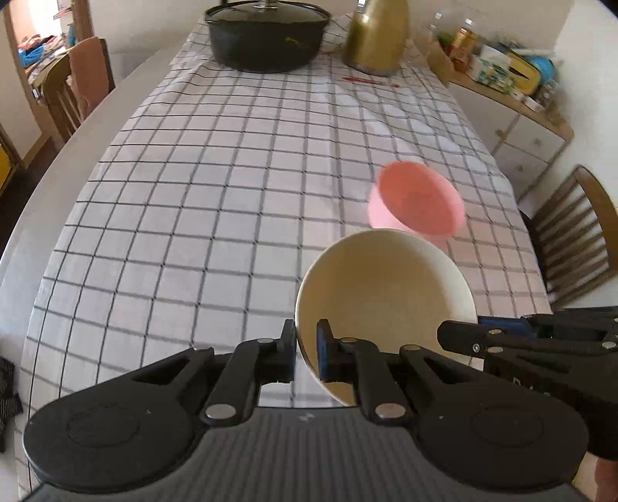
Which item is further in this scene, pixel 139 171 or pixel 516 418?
pixel 139 171

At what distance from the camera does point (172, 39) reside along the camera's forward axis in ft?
2.500

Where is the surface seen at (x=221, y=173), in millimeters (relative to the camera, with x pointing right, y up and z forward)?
(-106, 106, 344)

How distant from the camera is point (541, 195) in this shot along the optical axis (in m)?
0.860

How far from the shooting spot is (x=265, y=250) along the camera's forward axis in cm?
29.7

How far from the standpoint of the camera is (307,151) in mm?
383

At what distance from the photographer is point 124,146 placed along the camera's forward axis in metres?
0.352

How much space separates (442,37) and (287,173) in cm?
78.2

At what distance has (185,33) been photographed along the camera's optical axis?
0.753 m

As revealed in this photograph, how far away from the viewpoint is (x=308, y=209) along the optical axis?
332 mm

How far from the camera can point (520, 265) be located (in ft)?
1.109

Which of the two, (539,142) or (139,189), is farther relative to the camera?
(539,142)

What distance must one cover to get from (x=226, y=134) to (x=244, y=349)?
0.369 m

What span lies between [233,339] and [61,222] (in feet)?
0.931

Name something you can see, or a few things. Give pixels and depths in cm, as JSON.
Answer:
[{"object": "gold jug", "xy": [376, 39], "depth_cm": 48.9}, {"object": "cream bowl", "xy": [386, 293], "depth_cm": 17.9}, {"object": "black lidded pot", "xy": [267, 34], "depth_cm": 40.6}, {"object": "checked tablecloth", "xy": [216, 201], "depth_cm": 32.0}, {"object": "cluttered sideboard", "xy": [502, 77], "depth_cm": 61.3}, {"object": "red pen", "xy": [368, 81], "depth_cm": 53.7}]

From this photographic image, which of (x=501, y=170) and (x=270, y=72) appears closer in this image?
(x=270, y=72)

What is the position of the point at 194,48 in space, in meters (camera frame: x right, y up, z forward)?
(-0.273, 0.507, 0.529)

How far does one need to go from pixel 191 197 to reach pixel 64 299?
19.4 cm
